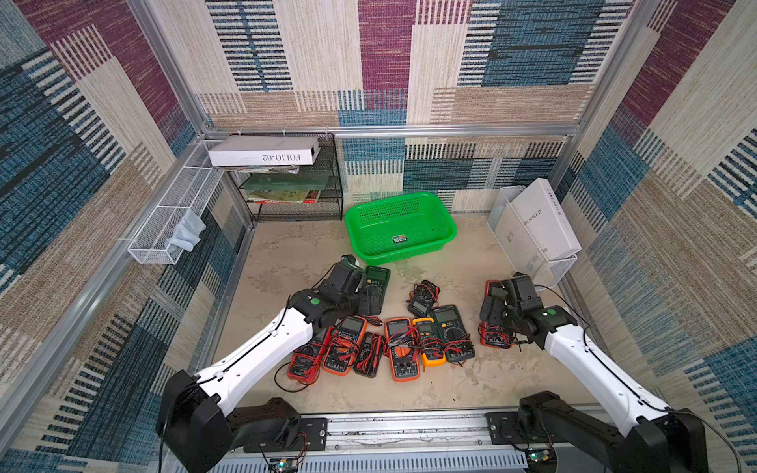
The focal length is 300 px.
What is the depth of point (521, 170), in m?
1.117
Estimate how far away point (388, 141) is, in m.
1.017
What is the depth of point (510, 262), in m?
1.077
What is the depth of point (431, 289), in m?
0.963
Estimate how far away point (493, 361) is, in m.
0.866
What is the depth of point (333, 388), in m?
0.823
